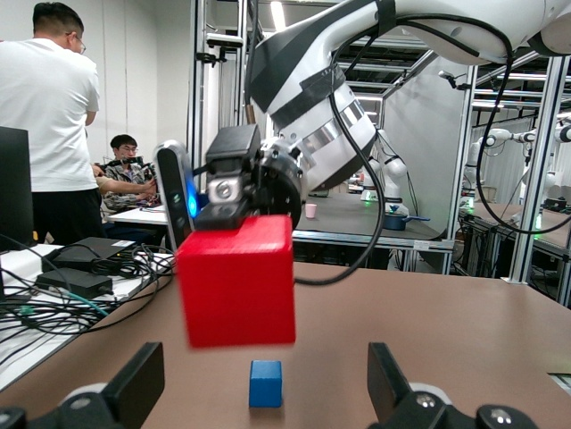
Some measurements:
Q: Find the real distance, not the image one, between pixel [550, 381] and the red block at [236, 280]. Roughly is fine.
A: About 728 millimeters.
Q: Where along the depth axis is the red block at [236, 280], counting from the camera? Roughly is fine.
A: About 225 millimeters.
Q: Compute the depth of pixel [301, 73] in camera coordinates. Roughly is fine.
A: About 379 millimeters.
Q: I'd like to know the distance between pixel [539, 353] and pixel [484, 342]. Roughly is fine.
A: About 104 millimeters.
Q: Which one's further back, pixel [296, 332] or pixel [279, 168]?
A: Pixel [296, 332].
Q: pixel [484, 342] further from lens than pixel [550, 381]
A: Yes.
